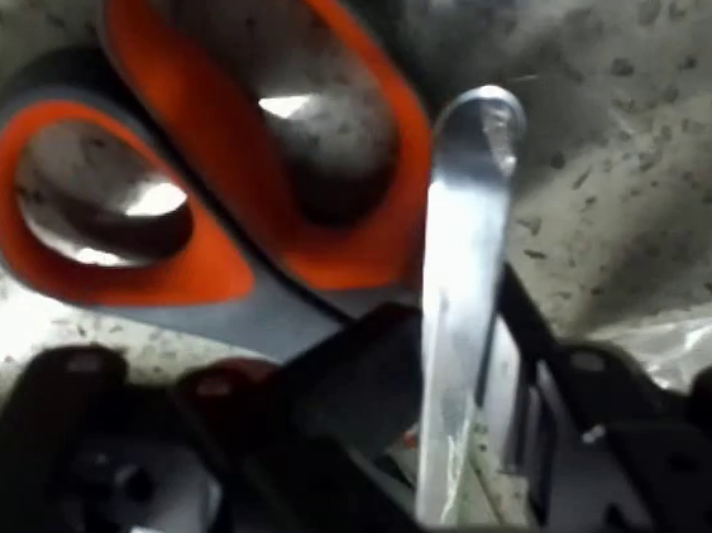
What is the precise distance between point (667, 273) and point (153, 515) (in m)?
0.122

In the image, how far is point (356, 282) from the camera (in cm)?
16.5

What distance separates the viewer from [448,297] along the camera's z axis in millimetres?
147

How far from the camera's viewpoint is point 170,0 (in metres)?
0.145

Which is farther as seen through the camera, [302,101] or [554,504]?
[302,101]

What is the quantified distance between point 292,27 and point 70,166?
0.149 ft

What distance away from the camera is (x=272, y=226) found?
0.158 m

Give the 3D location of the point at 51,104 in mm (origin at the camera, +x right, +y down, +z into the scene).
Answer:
(-47, -25, 139)

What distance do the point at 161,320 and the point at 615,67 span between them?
3.65 inches

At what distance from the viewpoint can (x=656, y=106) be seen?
17.5 centimetres

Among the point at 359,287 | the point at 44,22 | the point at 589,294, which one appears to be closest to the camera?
the point at 44,22

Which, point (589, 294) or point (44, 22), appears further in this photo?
point (589, 294)

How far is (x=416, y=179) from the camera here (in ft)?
0.539

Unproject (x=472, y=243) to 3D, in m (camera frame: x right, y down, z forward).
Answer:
(0.017, -0.004, 0.141)

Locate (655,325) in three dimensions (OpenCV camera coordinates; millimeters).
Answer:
(63, 12, 205)

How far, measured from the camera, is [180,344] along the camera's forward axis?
0.602 ft

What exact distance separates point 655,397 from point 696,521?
0.114ft

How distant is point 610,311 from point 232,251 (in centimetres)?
8.7

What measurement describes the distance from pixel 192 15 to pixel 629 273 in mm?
103

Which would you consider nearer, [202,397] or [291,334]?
[202,397]

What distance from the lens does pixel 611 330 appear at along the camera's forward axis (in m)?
0.203

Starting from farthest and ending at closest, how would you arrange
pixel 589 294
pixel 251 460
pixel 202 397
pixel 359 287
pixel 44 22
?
1. pixel 589 294
2. pixel 359 287
3. pixel 44 22
4. pixel 202 397
5. pixel 251 460

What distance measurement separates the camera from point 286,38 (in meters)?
0.153
